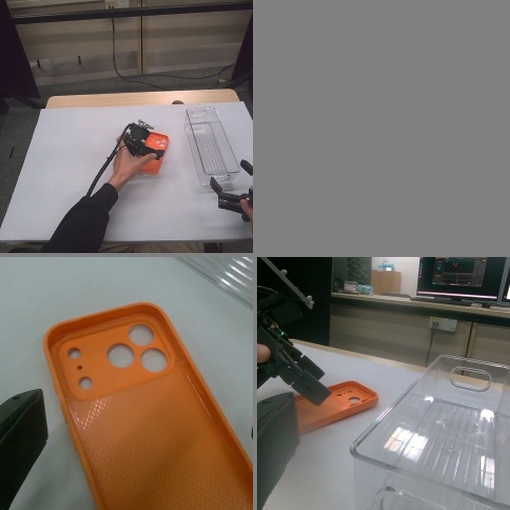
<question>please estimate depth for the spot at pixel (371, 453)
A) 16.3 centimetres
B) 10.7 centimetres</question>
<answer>A) 16.3 centimetres</answer>
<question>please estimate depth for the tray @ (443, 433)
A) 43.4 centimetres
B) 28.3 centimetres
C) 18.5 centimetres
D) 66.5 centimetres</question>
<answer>B) 28.3 centimetres</answer>
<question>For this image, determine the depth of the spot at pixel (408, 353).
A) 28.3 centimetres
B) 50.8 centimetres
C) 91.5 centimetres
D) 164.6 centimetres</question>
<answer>D) 164.6 centimetres</answer>
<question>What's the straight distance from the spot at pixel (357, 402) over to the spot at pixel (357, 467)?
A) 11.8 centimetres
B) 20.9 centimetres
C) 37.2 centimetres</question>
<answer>B) 20.9 centimetres</answer>
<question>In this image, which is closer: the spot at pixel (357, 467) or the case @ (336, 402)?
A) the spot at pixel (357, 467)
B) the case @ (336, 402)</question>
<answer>A) the spot at pixel (357, 467)</answer>
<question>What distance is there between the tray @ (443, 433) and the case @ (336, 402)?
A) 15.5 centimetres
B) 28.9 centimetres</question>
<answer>A) 15.5 centimetres</answer>
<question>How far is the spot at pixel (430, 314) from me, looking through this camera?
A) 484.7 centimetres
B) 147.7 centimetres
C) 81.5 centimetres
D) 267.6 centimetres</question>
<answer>B) 147.7 centimetres</answer>
